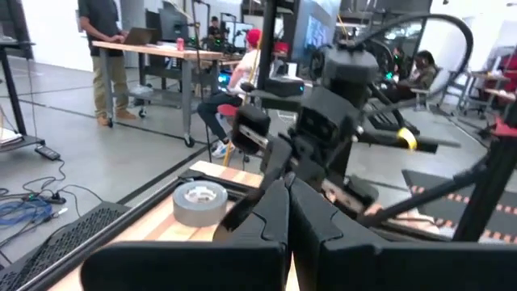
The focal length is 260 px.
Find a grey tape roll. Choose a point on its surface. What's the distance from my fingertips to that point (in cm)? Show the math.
Where the fingertips would meet: pixel (284, 193), depth ≈ 11.0 cm
Grey tape roll: pixel (199, 196), depth ≈ 65.3 cm
Forward = object depth − fingertip depth = 65.3 − 11.0 = 54.3 cm
Right of the fingertips ≈ -16.1 cm
Down from the fingertips ≈ 10.3 cm
Total distance = √(forward² + right² + down²) = √(54.3² + (-16.1)² + 10.3²) = 57.6 cm
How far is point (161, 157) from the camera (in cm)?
255.8
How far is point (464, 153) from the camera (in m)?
3.717
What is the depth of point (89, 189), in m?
1.936
